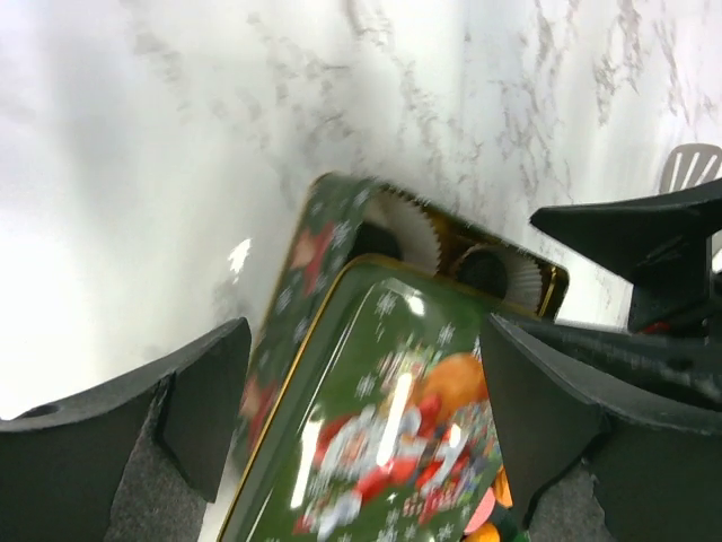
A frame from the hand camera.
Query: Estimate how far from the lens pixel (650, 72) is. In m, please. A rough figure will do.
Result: 0.37 metres
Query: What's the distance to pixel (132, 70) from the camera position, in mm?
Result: 177 millimetres
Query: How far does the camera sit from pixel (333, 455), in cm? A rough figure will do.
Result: 20 centimetres
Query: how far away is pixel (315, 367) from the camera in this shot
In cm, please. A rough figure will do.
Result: 19 centimetres
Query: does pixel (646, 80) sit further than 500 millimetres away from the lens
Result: no
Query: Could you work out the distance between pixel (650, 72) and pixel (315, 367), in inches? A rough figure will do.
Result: 15 inches
